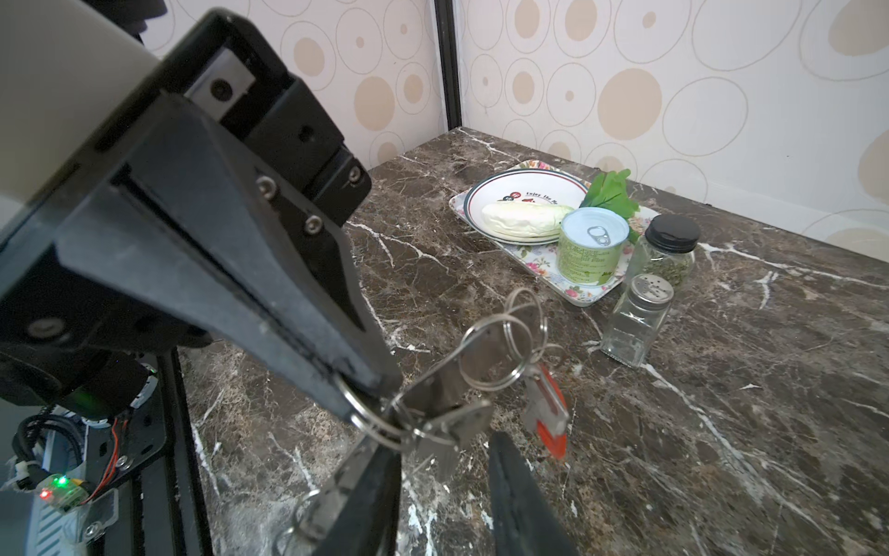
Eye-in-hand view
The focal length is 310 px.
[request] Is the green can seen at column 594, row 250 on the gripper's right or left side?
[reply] Looks like right.
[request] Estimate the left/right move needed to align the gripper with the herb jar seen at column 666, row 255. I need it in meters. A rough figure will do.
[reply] About 0.21 meters right.
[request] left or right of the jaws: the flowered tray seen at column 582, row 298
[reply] right
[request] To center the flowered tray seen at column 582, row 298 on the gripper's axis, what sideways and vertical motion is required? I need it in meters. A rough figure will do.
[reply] It's 0.17 meters right and 0.11 meters down.
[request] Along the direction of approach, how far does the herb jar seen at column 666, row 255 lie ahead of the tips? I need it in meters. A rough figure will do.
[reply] I'd say 0.21 meters.
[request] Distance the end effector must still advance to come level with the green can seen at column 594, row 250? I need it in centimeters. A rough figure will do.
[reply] 27 centimeters forward.
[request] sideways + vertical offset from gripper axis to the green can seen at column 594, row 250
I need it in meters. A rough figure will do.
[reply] It's 0.18 meters right and 0.05 meters down in the gripper's frame.
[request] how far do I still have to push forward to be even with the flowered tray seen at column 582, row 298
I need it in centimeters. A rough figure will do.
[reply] Roughly 26 centimeters ahead of the tips.
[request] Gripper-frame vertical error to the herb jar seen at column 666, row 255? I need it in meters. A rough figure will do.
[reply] The TCP, moving up or down in the gripper's own frame to center on the herb jar seen at column 666, row 255, needs to go 0.03 meters down.
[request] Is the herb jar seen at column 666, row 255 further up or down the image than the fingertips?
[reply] The herb jar seen at column 666, row 255 is further up in the image.
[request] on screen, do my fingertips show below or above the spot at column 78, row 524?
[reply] The fingertips appear above the spot at column 78, row 524 in the frame.
